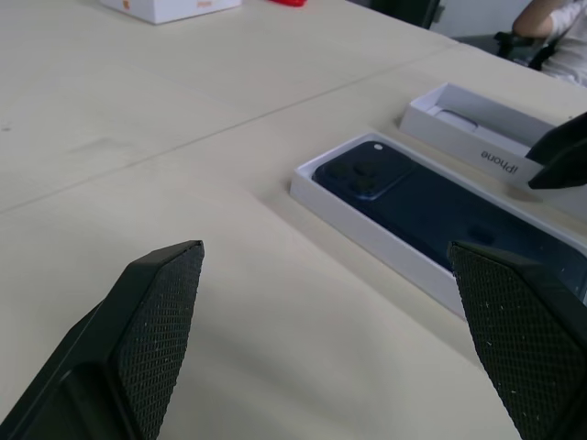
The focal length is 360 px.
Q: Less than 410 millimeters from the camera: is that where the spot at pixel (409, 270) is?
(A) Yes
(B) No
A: A
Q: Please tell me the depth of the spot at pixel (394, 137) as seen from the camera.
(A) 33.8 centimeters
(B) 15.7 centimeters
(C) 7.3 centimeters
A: A
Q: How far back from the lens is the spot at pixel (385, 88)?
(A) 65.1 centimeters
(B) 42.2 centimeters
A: B
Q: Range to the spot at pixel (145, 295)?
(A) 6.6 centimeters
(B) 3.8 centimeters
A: A
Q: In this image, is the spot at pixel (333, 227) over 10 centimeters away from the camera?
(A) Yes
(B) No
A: A
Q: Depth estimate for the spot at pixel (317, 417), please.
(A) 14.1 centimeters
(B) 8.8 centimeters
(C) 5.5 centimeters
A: A
